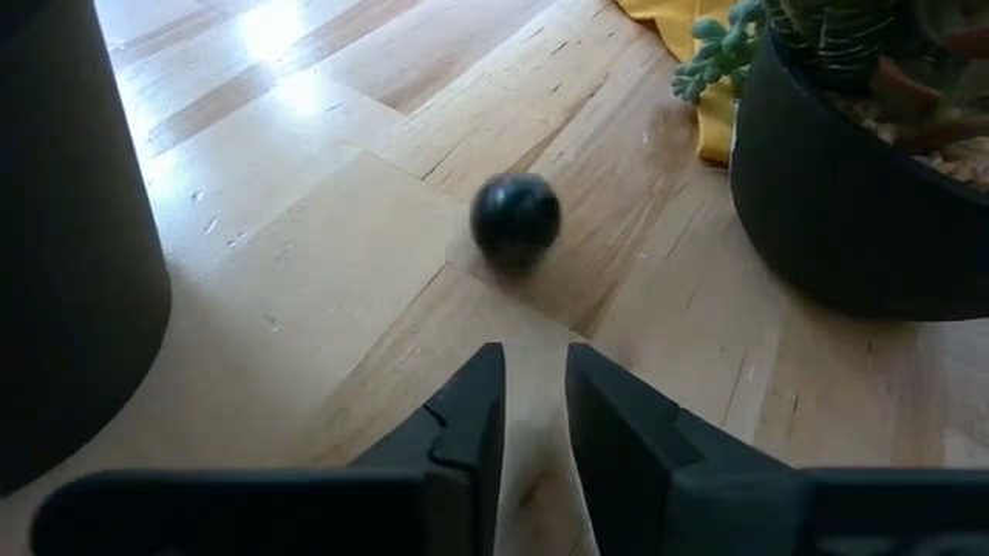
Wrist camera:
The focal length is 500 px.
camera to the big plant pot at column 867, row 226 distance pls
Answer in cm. I'd say 11.4 cm.
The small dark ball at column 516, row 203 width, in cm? Somewhere near 2.5 cm.
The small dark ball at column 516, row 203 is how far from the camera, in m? About 0.130 m from the camera.
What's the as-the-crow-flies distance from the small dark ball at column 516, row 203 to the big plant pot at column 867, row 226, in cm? Around 8.2 cm.
